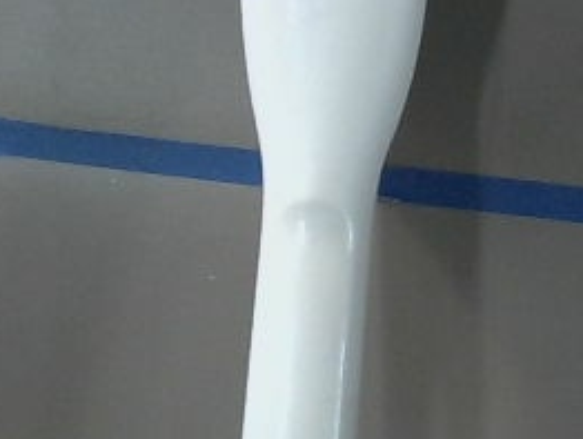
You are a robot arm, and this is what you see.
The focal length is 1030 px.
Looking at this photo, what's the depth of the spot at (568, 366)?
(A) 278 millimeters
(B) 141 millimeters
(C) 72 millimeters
A

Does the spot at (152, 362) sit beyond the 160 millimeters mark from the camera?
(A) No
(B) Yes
B

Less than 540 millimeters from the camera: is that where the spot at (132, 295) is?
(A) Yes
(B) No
A

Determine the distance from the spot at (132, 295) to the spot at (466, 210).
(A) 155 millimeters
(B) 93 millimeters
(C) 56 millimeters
B

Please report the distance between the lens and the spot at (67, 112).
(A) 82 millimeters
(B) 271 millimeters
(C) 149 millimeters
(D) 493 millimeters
B

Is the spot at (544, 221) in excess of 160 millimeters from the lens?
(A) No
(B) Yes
B

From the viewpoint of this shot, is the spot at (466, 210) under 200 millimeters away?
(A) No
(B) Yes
A

